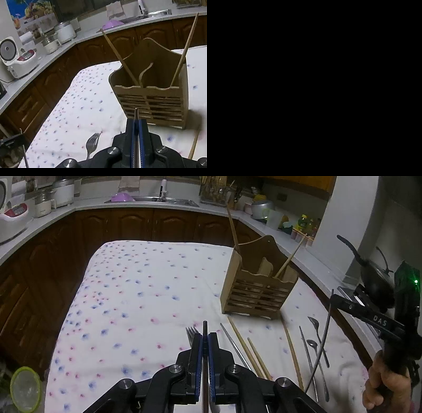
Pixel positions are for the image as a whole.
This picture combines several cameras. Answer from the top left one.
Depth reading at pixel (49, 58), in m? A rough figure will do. 1.4m.
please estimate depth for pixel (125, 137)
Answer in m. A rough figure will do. 0.1m.
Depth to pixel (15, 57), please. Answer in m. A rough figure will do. 1.3m.
